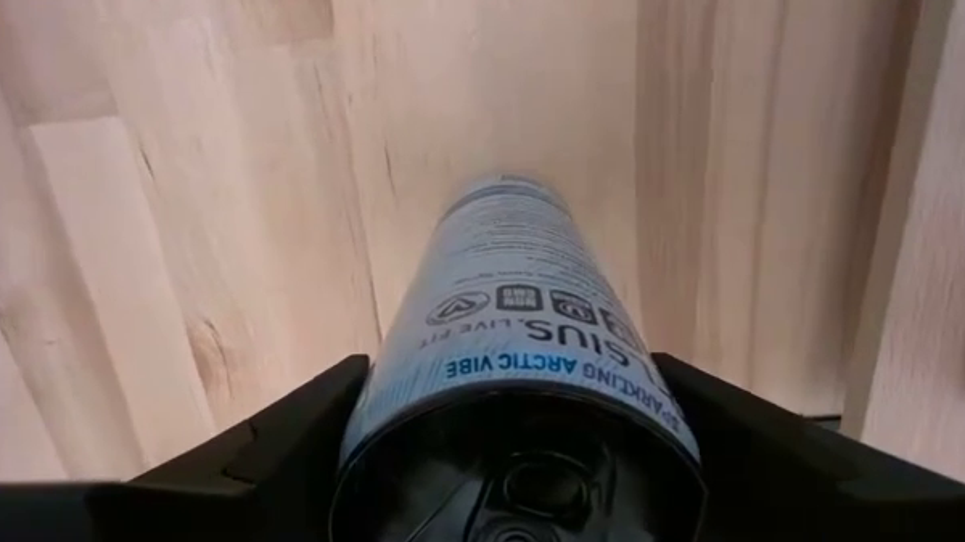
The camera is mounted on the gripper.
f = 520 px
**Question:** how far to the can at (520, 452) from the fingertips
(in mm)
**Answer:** about 41 mm

